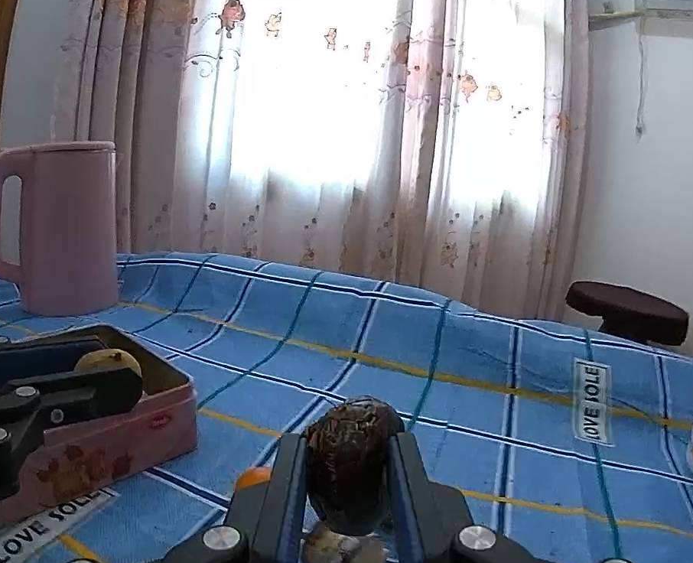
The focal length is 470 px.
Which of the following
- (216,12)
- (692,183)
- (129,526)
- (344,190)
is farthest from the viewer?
(692,183)

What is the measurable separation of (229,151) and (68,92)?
0.464 m

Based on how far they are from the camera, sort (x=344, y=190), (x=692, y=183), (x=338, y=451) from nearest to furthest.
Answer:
(x=338, y=451), (x=344, y=190), (x=692, y=183)

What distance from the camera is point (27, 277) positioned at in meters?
0.487

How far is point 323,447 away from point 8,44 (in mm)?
1320

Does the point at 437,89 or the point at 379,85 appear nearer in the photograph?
the point at 379,85

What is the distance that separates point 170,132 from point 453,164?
1.066 metres

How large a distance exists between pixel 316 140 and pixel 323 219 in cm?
24.8

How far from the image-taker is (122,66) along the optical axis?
982 mm

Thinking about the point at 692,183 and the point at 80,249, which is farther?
the point at 692,183

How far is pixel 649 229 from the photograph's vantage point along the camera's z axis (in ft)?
6.824

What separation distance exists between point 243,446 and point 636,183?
251.2 centimetres

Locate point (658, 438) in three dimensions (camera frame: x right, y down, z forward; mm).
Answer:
(279, 133, 334)

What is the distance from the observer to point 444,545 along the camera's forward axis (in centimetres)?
6.8

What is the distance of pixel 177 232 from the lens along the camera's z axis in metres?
1.182

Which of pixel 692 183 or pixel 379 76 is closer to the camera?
pixel 379 76

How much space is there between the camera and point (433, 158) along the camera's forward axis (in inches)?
64.66

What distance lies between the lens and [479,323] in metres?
0.446

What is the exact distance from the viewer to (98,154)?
0.500 meters

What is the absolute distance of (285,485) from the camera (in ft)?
0.296

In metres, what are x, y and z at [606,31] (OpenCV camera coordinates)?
(1.474, -1.469, 2.113)

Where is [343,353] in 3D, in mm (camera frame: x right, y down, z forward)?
(-3, 71, 459)

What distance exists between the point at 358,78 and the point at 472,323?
1.198 metres
